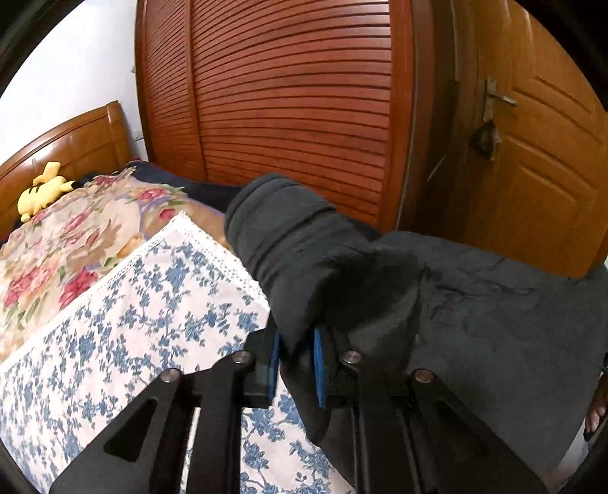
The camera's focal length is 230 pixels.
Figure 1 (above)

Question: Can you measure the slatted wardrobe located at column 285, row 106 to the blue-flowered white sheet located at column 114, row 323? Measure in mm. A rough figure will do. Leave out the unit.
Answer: 539

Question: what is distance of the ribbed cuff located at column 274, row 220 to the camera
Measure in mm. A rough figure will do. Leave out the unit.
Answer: 127

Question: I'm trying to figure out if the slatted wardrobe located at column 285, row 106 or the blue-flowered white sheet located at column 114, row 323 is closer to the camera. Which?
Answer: blue-flowered white sheet

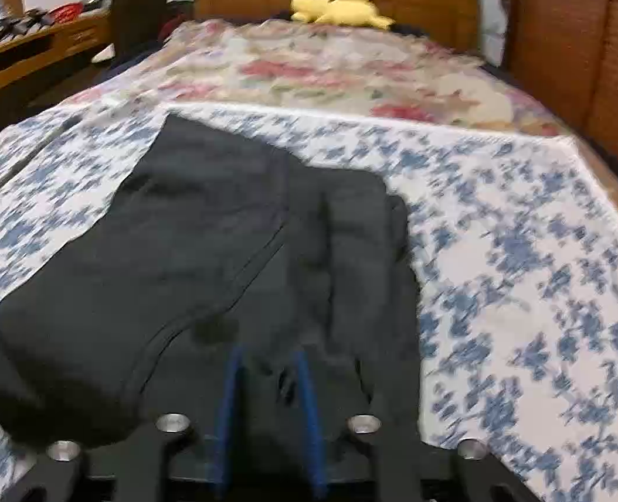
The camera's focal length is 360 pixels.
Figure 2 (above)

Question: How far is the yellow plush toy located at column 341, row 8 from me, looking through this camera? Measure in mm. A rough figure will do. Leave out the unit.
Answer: 1283

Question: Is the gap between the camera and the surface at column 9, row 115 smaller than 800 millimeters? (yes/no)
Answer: no

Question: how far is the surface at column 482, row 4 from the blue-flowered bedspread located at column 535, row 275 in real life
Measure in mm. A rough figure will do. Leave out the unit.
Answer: 1910

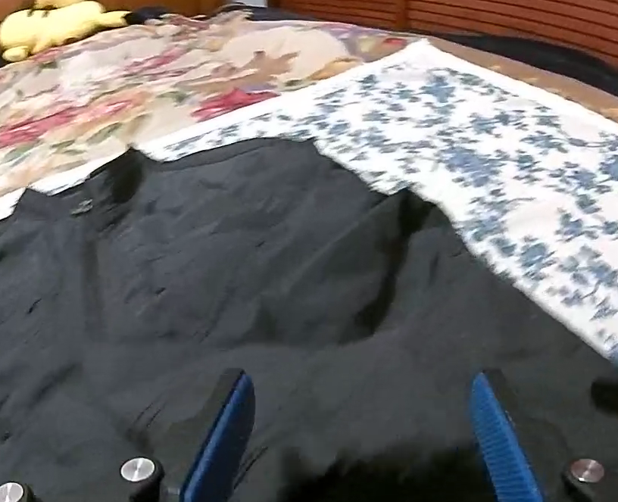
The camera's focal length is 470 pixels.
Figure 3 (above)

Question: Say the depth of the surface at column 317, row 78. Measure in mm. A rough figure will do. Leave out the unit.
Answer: 731

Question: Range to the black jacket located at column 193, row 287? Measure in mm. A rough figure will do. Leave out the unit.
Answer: 341

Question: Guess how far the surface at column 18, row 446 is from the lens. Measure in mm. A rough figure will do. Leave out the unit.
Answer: 227

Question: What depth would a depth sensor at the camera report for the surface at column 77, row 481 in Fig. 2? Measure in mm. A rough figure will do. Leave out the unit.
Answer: 50

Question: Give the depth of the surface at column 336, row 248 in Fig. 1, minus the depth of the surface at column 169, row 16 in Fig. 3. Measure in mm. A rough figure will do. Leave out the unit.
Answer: -1329

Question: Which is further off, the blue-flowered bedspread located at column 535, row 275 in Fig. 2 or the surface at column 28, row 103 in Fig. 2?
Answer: surface at column 28, row 103 in Fig. 2

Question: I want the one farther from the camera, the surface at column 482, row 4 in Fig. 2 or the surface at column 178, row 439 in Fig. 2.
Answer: surface at column 482, row 4 in Fig. 2

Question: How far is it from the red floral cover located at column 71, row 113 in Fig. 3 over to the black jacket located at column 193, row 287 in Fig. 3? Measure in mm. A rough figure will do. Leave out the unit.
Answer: 713

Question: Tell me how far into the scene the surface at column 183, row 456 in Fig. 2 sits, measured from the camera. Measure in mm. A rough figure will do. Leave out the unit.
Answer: 64

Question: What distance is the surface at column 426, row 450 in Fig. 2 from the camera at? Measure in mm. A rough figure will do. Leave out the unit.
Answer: 71

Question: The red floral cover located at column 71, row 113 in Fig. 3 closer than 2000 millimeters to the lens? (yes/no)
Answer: yes

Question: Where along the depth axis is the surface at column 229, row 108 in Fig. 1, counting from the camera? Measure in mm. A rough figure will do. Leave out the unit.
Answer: 534

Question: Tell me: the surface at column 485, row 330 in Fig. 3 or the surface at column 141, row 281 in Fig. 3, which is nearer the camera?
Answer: surface at column 485, row 330 in Fig. 3

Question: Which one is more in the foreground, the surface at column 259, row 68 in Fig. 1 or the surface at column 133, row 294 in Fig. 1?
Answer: surface at column 133, row 294 in Fig. 1

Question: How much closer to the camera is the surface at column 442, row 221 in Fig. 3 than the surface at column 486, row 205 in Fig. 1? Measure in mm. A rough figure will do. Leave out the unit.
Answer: 325

